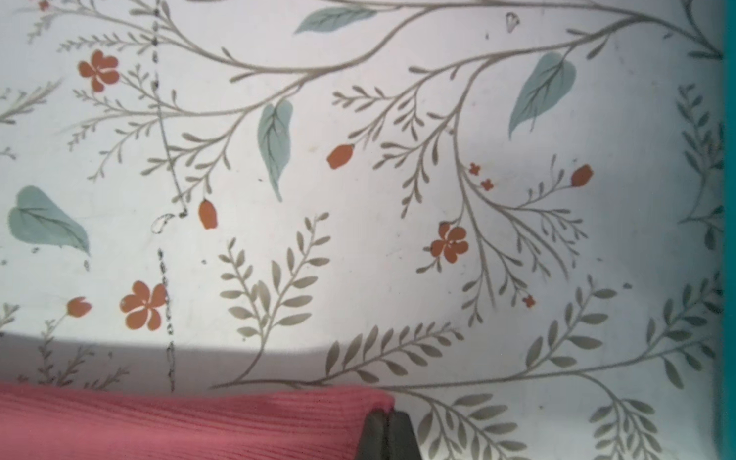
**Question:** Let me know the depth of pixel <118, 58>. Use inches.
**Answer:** 5.1 inches

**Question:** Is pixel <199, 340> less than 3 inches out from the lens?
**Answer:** no

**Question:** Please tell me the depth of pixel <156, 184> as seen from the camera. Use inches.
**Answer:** 4.9 inches

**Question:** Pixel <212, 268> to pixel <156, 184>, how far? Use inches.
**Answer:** 1.4 inches

